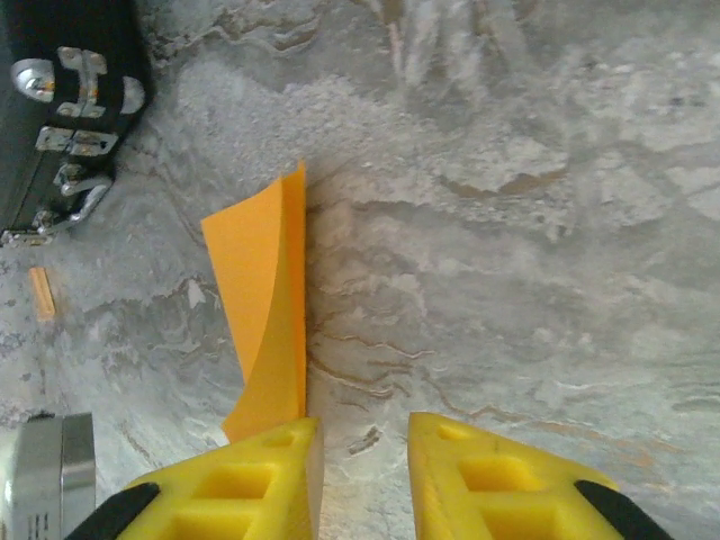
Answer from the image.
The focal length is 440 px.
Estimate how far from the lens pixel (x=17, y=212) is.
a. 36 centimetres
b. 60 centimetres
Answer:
a
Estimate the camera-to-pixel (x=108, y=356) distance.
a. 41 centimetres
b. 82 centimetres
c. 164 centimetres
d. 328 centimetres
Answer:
a
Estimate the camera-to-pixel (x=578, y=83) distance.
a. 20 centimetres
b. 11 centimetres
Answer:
b
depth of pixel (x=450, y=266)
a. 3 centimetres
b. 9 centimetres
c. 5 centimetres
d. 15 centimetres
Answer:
d
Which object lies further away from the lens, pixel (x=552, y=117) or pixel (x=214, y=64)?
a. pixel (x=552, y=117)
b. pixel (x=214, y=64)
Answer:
b
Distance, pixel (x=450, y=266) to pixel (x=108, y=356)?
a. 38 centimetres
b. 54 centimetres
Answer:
a
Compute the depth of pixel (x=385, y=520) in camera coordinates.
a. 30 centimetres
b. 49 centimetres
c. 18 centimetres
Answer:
c
